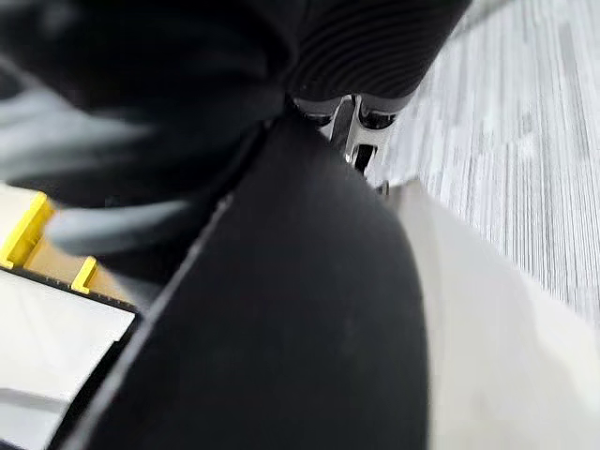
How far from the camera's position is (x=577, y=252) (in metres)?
0.540

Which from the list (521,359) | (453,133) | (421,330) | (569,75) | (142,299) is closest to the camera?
(142,299)

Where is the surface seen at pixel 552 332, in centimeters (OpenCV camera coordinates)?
(11.8, 4.4, 12.7)

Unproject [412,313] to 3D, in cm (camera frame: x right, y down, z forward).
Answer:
(3.2, 2.1, 7.5)

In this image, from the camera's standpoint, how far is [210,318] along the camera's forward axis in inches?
1.75

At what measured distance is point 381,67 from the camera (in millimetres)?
66

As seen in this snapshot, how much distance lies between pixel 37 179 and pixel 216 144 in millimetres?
29

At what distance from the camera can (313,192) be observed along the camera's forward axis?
0.066m

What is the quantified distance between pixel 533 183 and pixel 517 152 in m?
0.114

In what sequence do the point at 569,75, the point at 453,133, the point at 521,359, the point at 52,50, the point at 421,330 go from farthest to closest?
the point at 453,133, the point at 569,75, the point at 521,359, the point at 421,330, the point at 52,50

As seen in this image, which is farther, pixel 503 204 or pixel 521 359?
pixel 503 204

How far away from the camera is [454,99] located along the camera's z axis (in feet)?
3.278

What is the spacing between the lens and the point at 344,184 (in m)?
0.076

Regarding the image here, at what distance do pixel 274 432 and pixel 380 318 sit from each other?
0.109 feet

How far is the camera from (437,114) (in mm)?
1042

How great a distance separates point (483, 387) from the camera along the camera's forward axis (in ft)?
0.262

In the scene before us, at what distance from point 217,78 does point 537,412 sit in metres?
0.128

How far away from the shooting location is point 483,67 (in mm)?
941

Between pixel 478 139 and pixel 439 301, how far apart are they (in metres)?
0.956

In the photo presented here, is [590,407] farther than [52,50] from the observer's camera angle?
Yes

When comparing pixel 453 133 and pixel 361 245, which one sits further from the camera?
pixel 453 133

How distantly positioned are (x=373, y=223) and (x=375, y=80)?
0.036m

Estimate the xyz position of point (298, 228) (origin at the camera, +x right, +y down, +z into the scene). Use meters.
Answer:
(0.001, -0.002, 0.060)
